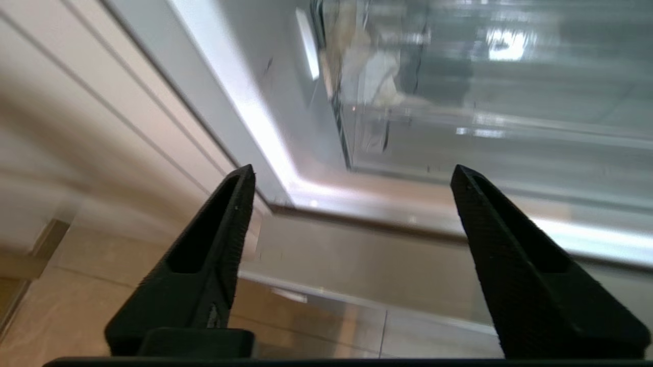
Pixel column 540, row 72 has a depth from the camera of 25.7 centimetres.
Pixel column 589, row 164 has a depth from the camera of 27.7 centimetres.
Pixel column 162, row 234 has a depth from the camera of 80.5 centimetres.
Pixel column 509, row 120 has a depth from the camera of 27.4 centimetres.
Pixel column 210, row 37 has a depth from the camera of 14.4 centimetres.
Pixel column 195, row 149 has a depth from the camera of 28.7 centimetres.
